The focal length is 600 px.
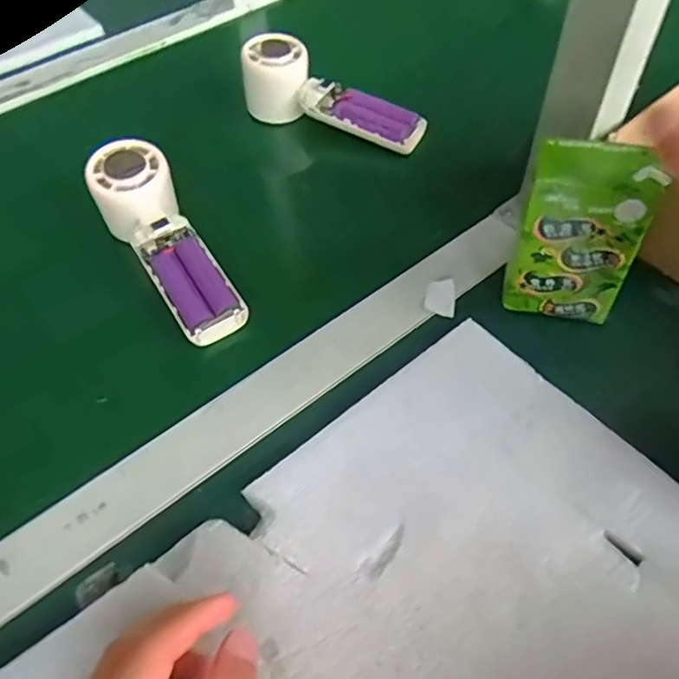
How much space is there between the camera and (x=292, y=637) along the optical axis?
0.278m

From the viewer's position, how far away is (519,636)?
0.904ft

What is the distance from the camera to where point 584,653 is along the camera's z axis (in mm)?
271

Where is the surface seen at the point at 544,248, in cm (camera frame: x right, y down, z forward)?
(12.0, -5.3, 35.0)

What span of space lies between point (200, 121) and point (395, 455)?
0.482 metres

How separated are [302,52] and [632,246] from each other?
0.327 m

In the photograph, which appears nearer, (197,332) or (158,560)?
(158,560)

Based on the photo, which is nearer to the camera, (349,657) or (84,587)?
(349,657)

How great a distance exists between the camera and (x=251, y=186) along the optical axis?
27.58 inches

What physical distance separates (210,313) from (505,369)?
0.189 meters

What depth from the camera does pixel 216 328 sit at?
39.1 cm

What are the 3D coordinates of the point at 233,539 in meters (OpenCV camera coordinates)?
(-0.054, 0.102, 0.303)

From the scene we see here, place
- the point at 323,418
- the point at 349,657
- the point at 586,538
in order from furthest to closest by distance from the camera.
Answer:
the point at 323,418 > the point at 586,538 > the point at 349,657

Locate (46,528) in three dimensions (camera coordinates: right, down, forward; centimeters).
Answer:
(-15.8, 10.2, 32.1)

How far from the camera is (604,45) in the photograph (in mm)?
343

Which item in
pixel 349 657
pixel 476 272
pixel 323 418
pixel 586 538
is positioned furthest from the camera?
pixel 476 272

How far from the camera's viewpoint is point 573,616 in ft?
0.921

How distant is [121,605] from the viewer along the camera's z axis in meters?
0.291

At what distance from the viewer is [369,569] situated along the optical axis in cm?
29.6

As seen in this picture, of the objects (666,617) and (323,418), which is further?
(323,418)

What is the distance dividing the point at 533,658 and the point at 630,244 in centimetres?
21.9

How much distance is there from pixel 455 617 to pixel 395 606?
0.093 ft

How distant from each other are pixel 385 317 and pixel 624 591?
20.8 centimetres
